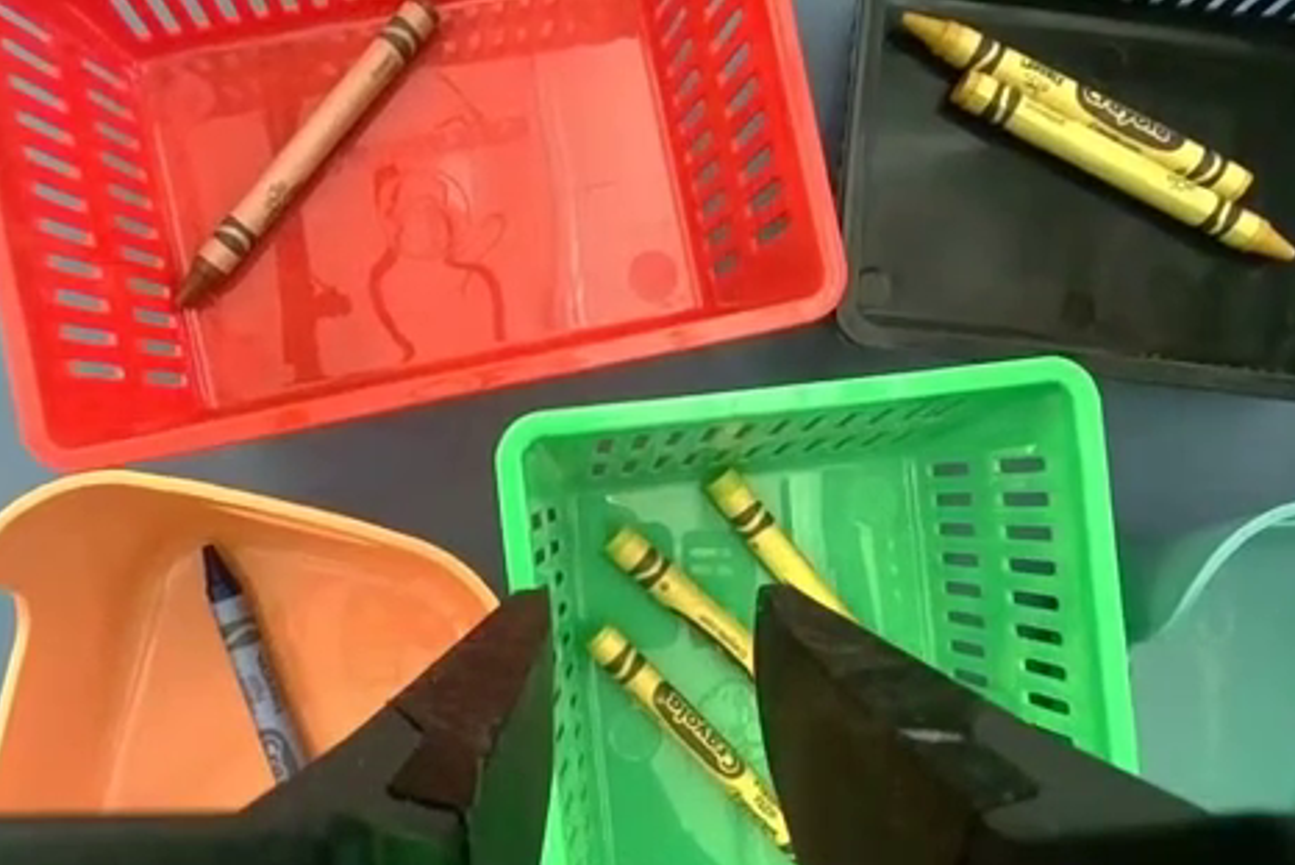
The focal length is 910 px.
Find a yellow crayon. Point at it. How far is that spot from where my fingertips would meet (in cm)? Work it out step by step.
Where the fingertips would meet: at (652, 644), depth ≈ 10.9 cm
Yellow crayon: at (987, 95), depth ≈ 21.3 cm
Ahead = object depth - fingertip depth = 21.3 - 10.9 = 10.4 cm
Right of the fingertips ≈ 9.0 cm
Down from the fingertips ≈ -11.2 cm
Distance = sqrt(ahead^2 + right^2 + down^2) = sqrt(10.4^2 + 9.0^2 + (-11.2)^2) = 17.7 cm
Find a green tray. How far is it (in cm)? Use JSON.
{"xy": [924, 471], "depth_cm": 21.8}
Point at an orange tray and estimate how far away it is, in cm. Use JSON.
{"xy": [120, 735], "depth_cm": 21.0}
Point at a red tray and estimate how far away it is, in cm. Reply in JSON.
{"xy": [565, 215], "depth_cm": 21.7}
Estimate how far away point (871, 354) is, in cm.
22.1
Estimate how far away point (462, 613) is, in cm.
21.2
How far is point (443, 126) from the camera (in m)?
0.216
